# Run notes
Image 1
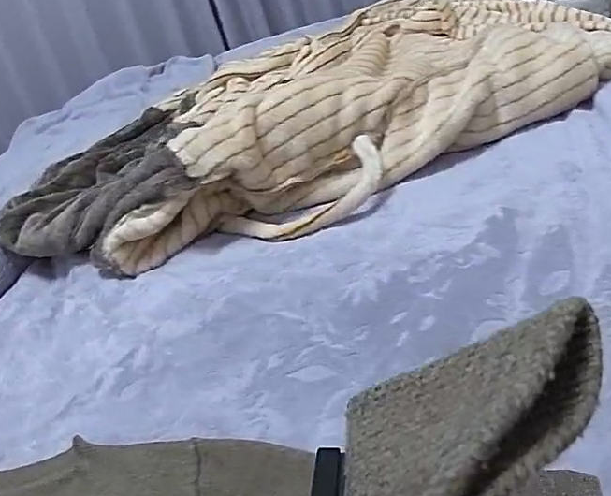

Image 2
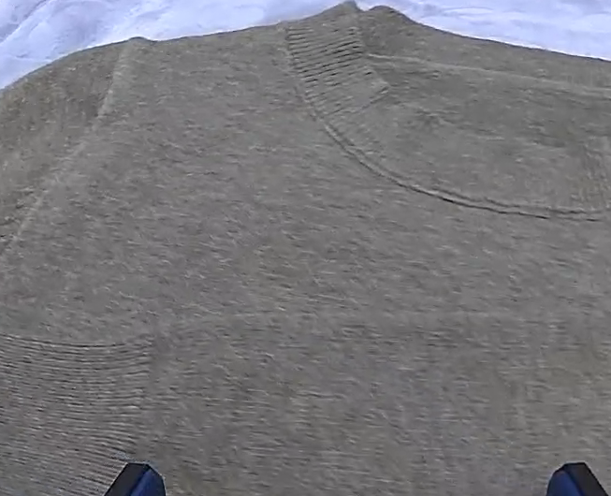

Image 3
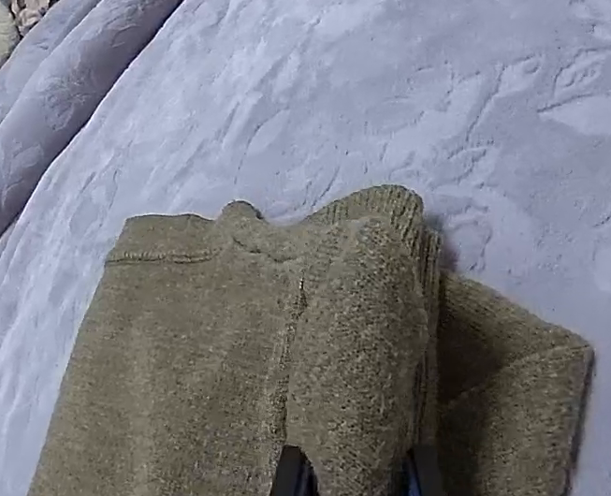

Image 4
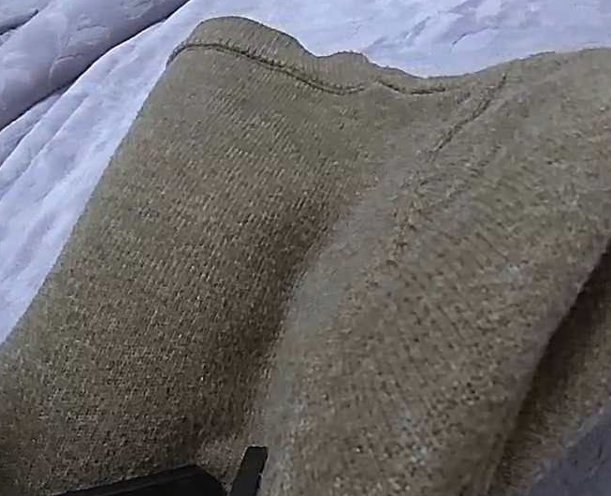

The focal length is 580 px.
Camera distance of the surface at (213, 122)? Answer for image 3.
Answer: 0.317 meters
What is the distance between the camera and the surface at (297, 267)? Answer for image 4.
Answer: 0.170 meters
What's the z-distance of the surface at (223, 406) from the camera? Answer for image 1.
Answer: 0.393 meters
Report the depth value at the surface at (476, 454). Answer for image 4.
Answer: 0.087 meters
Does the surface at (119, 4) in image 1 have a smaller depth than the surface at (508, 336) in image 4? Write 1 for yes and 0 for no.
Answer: 0
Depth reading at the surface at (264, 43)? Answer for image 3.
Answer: 0.316 meters
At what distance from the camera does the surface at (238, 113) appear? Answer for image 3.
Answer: 0.294 meters
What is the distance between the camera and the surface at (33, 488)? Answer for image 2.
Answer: 0.137 meters
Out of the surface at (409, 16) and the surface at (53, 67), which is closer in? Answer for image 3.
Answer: the surface at (409, 16)
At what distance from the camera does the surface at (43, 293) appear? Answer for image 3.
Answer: 0.401 meters
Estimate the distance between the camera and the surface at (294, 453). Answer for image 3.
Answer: 0.115 meters
